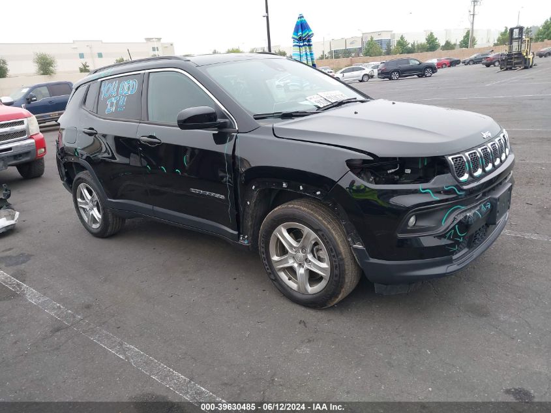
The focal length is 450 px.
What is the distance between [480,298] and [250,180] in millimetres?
1939

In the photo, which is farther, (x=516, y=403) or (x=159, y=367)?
(x=159, y=367)

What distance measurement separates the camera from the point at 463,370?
8.61 ft

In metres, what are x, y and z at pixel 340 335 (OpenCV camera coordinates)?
(0.45, 0.89, 3.06)

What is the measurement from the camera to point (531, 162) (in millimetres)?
6703

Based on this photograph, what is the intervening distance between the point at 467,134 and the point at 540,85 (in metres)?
18.4

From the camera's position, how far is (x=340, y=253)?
3.04 m

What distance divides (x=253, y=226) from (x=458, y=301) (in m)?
1.66

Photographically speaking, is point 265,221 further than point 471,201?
Yes

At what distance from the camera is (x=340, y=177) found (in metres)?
2.89

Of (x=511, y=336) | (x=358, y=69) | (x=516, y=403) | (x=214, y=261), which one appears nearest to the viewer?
(x=516, y=403)

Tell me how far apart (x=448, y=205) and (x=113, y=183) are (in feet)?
11.1

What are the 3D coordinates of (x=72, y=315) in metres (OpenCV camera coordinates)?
(-1.64, 0.88, 3.62)

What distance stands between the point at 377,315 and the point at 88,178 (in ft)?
11.6

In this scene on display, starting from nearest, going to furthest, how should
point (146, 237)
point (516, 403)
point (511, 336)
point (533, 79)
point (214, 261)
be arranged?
point (516, 403) → point (511, 336) → point (214, 261) → point (146, 237) → point (533, 79)

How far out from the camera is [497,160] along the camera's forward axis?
3164 millimetres

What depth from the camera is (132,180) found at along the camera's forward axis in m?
4.45

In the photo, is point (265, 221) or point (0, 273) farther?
point (0, 273)

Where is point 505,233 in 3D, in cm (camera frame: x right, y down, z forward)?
(225, 27, 437)

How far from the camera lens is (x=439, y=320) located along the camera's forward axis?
10.2 ft

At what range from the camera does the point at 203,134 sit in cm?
368

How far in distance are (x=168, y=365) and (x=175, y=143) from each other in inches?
73.2

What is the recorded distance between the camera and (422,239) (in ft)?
9.14
